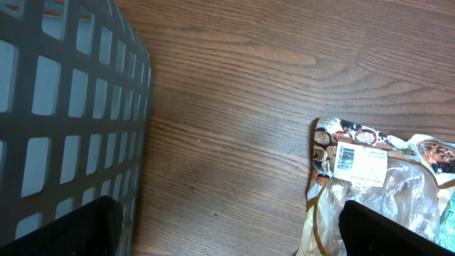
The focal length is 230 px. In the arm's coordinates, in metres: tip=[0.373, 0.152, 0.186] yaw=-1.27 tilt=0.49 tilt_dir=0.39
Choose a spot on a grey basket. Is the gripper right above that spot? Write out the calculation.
Grey basket: at (76, 79)
Spot straight below the gripper: (235, 160)
Offset right in the image ≈ -0.090 m
Offset up in the image ≈ 0.062 m
Image right, in the arm's axes = (cos(yaw), sin(yaw)) = (cos(-1.27), sin(-1.27)) = (0.296, -0.955)
Image up, in the arm's axes = (-sin(yaw), cos(yaw)) = (0.955, 0.296)
Move = offset right * image right + offset up * image up = -0.090 * (0.296, -0.955) + 0.062 * (0.955, 0.296) = (0.033, 0.104) m
New position = tip + move = (0.373, 0.152) + (0.033, 0.104) = (0.406, 0.256) m
Length of the move = sqrt(0.033^2 + 0.104^2) = 0.109 m
Lined up (within 0.02 m)? 0.109 >= 0.02, so no
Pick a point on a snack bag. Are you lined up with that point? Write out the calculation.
Snack bag: at (378, 170)
Spot straight below the gripper: (235, 160)
Offset right in the image ≈ 0.152 m
Offset up in the image ≈ -0.005 m
Image right, in the arm's axes = (cos(yaw), sin(yaw)) = (cos(-1.27), sin(-1.27)) = (0.296, -0.955)
Image up, in the arm's axes = (-sin(yaw), cos(yaw)) = (0.955, 0.296)
Move = offset right * image right + offset up * image up = 0.152 * (0.296, -0.955) + (-0.005) * (0.955, 0.296) = (0.040, -0.147) m
New position = tip + move = (0.373, 0.152) + (0.040, -0.147) = (0.413, 0.005) m
Length of the move = sqrt(0.040^2 + (-0.147)^2) = 0.152 m
Lined up (within 0.02 m)? 0.152 >= 0.02, so no
